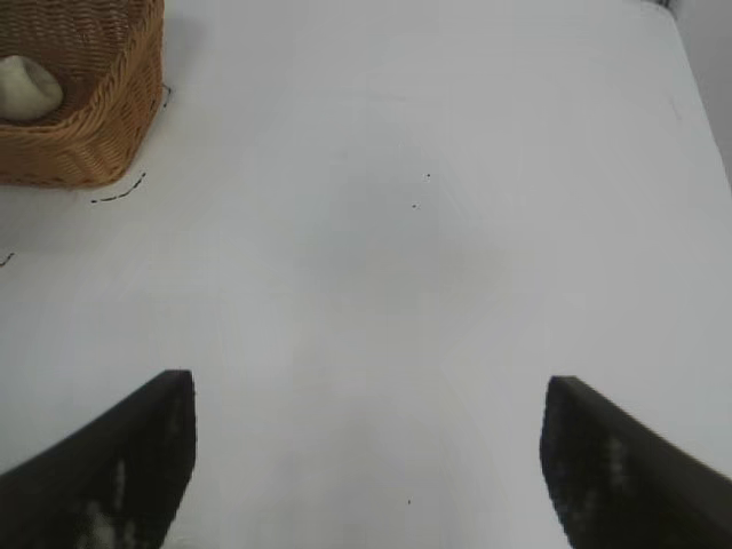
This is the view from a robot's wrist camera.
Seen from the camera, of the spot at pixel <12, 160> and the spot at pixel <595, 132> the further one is the spot at pixel <595, 132>.
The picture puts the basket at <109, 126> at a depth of 0.440 m.
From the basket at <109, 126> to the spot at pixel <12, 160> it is 0.075 m.
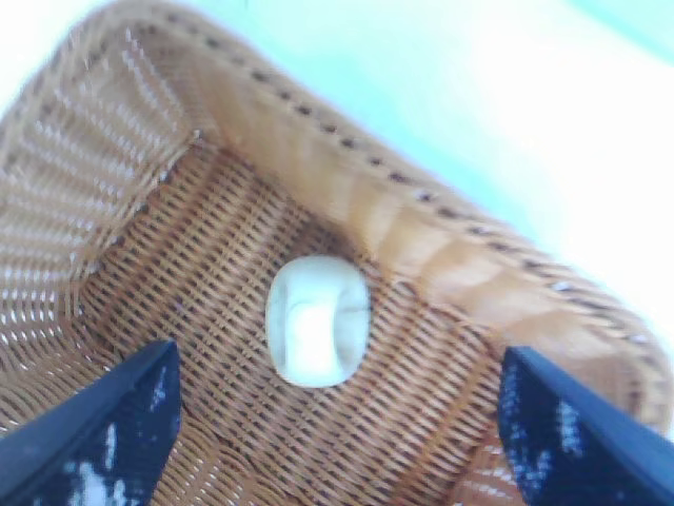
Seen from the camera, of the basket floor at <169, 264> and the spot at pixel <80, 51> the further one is the basket floor at <169, 264>.
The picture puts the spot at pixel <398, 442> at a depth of 0.257 m.
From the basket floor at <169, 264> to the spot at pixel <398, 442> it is 0.142 m.
